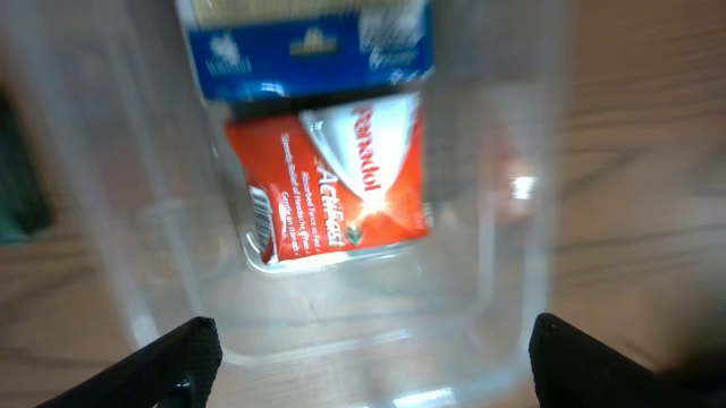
- viewer distance to the surface at (284, 85): 156 millimetres
- the surface at (74, 17) z distance from camera: 163 millimetres
- the surface at (508, 330) ↔ the surface at (284, 85) distance: 222 millimetres
- the surface at (508, 330) z distance from camera: 261 millimetres
- the surface at (108, 53) camera depth: 170 millimetres
